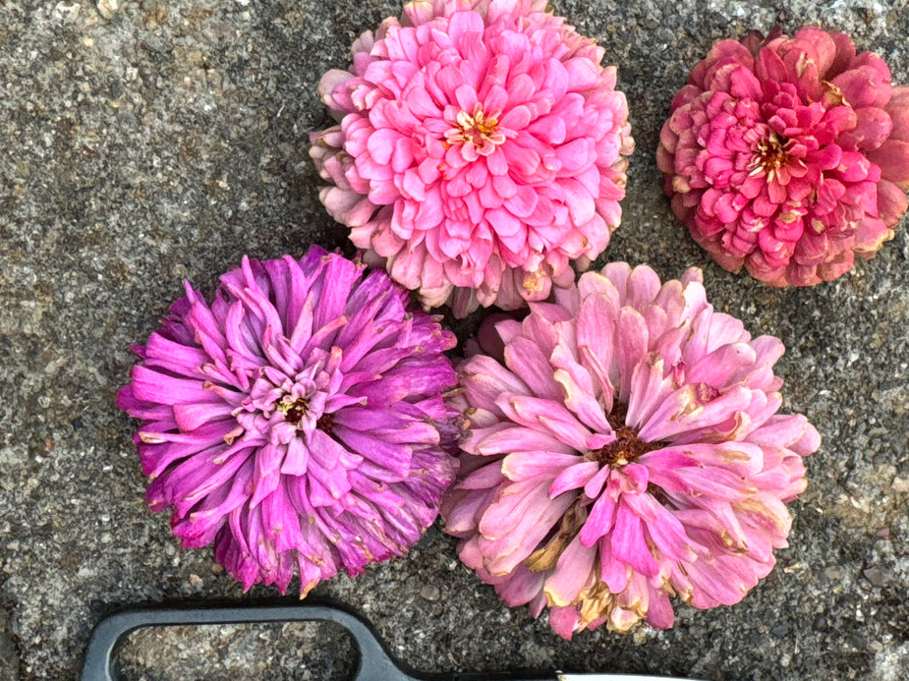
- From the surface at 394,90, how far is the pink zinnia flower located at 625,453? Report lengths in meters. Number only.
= 0.105
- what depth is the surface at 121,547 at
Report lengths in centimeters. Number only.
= 44.0
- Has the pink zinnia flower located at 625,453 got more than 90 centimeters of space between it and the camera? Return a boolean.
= False
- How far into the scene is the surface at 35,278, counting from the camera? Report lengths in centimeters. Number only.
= 43.2
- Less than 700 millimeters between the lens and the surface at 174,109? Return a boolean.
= True
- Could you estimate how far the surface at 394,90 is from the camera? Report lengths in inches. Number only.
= 14.5
